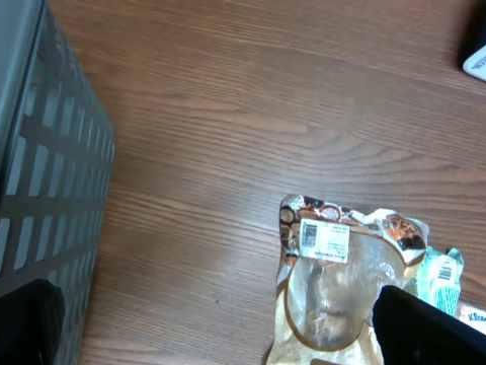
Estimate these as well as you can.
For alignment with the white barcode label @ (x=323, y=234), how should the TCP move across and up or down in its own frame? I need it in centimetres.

right: 11.1cm and down: 12.5cm

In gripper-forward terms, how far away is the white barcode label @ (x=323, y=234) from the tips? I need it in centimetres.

roughly 21.2cm

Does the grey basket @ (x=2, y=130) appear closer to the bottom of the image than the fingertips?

no

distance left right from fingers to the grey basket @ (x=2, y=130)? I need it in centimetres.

left: 7.0cm

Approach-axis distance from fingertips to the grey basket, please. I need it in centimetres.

roughly 3.4cm

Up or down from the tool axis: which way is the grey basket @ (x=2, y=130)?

up

